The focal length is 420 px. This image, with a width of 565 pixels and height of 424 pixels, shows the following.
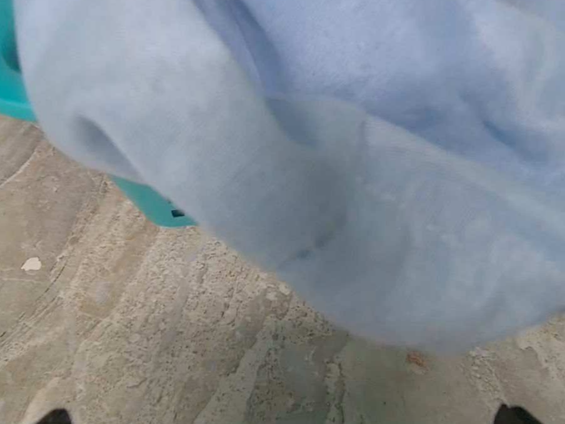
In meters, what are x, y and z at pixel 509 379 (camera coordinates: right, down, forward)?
(0.097, 0.067, 0.184)

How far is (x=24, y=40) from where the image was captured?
76 millimetres

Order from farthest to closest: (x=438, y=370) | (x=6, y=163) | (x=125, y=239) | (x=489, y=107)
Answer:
1. (x=6, y=163)
2. (x=125, y=239)
3. (x=438, y=370)
4. (x=489, y=107)

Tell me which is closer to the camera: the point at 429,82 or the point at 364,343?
the point at 429,82

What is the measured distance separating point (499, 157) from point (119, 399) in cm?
16.0

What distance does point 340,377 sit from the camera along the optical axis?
0.18 meters

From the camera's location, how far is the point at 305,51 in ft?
0.32

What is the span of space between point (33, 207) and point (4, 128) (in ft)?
0.23

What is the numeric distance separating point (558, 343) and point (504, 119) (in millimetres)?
153

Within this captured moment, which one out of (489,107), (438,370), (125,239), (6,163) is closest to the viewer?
(489,107)

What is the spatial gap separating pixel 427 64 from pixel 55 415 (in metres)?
0.11

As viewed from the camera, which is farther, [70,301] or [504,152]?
[70,301]

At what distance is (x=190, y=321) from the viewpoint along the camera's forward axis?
7.58 inches

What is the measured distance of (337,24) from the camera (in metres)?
0.09

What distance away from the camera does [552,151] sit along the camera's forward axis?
0.282 ft

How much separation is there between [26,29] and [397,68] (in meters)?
0.07

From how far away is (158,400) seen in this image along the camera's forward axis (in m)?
0.17

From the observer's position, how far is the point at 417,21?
88 mm

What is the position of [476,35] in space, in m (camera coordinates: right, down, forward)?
(0.040, -0.034, 0.084)

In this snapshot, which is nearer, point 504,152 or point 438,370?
point 504,152

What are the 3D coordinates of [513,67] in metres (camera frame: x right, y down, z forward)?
(0.047, -0.027, 0.084)

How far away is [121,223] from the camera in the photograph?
22.2 cm

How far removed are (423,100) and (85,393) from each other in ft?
0.54
